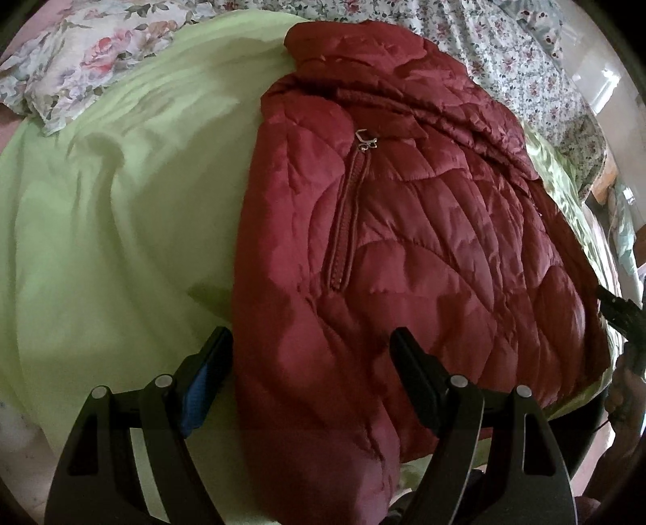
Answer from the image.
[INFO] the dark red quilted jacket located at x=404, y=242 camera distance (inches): 6
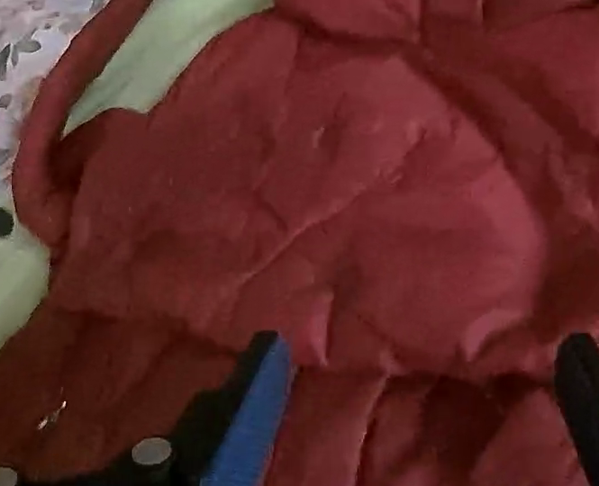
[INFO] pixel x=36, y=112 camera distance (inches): 15
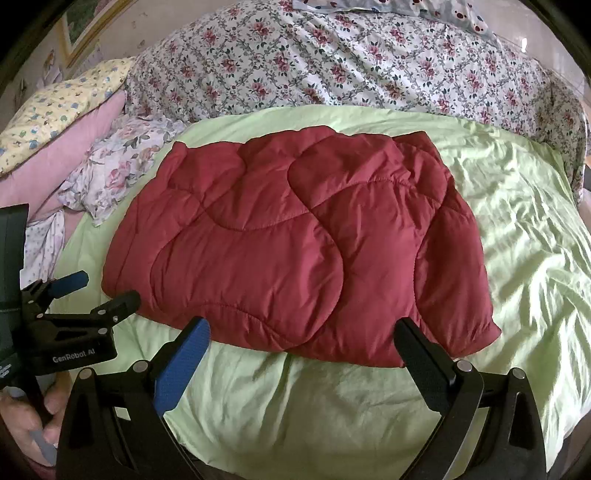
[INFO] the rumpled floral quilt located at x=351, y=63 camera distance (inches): 16
